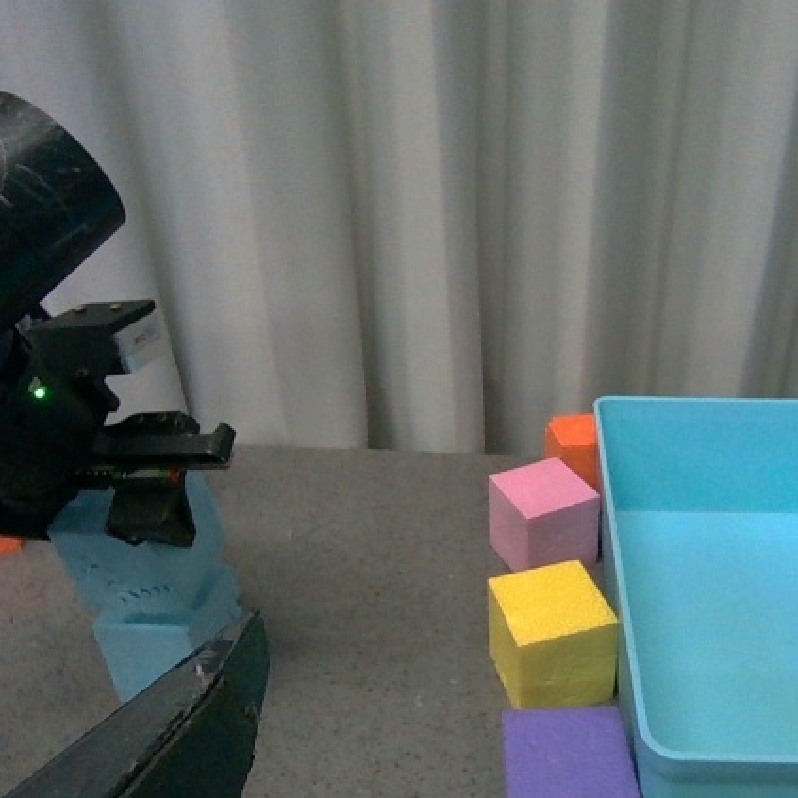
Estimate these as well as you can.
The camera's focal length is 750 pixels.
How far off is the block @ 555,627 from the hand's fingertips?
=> Approx. 32.0 centimetres
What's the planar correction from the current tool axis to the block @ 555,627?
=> 2.2 centimetres to the right; 21.5 centimetres down
